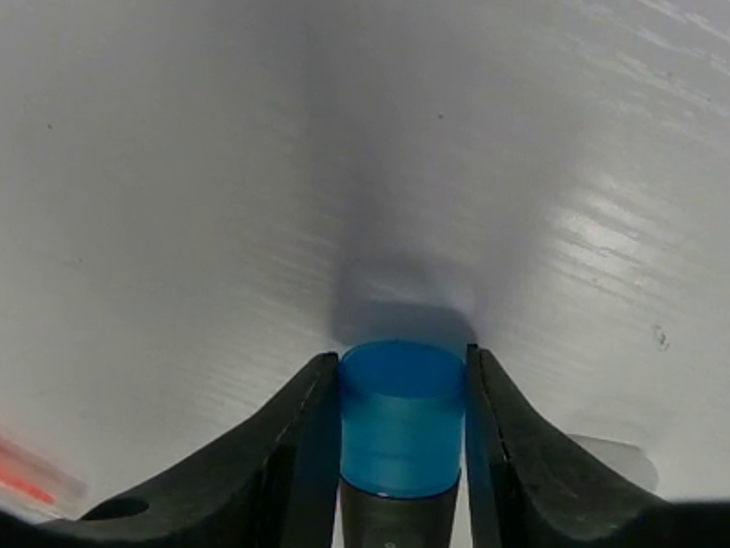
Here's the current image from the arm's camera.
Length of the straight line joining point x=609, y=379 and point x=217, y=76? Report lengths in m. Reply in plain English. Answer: The actual distance between point x=609, y=379 and point x=217, y=76 is close to 0.099m.
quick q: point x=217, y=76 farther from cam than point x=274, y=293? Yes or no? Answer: No
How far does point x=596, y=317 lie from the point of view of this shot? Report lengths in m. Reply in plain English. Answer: The distance between the lens and point x=596, y=317 is 0.142m.
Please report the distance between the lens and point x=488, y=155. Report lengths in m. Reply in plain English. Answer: Point x=488, y=155 is at a depth of 0.124m.
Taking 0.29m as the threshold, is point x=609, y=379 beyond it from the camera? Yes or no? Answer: No
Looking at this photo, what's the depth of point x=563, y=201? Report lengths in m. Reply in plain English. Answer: Point x=563, y=201 is at a depth of 0.127m.
